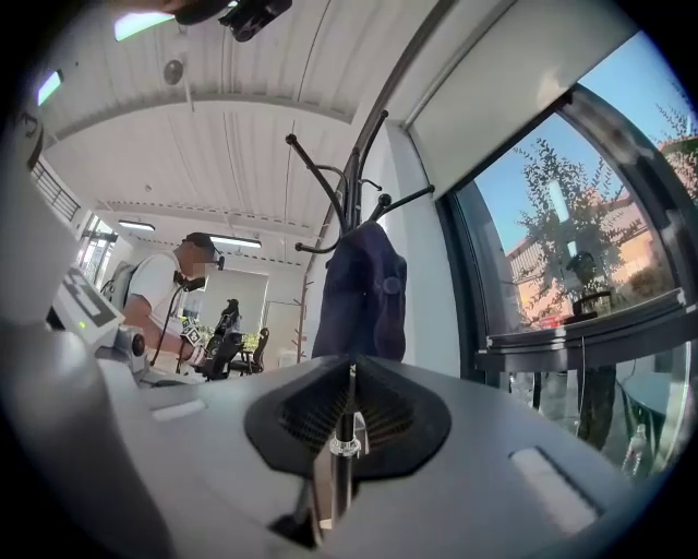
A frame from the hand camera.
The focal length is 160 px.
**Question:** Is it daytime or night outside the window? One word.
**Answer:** Daytime

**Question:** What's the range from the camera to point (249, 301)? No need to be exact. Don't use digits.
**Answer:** Three hundred fifty-nine centimetres.

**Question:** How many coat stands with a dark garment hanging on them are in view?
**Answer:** Just one.

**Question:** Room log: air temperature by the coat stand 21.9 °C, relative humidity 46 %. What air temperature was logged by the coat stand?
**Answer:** The air temperature logged by the coat stand was 21.9 °C.

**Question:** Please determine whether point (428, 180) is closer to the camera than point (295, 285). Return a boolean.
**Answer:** True

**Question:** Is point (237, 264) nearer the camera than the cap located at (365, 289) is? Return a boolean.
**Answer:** False

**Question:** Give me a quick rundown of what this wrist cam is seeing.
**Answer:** It's a fisheye view of a bright indoor workspace with a white ribbed ceiling and strip lights. A dark garment hangs on a black coat stand in the middle, with a large window showing a tree and blue sky on the right. On the left, a person in a white top and dark headwear is working near some equipment, with office chairs behind.

